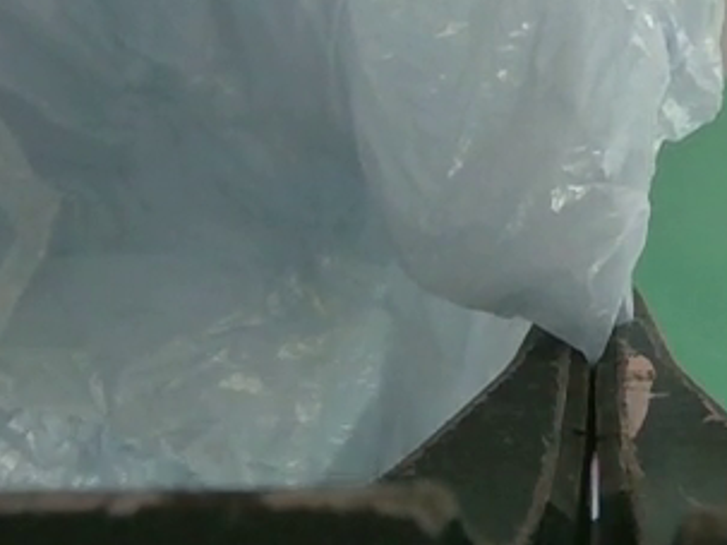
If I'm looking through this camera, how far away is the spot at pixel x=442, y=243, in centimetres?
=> ~14.2 cm
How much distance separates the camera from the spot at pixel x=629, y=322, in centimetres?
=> ~12.1 cm
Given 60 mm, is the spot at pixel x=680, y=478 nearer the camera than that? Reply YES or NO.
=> NO
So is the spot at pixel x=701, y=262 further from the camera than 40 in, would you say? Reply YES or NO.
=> NO
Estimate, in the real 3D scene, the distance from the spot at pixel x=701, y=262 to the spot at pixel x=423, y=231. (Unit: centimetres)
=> ~36.9 cm
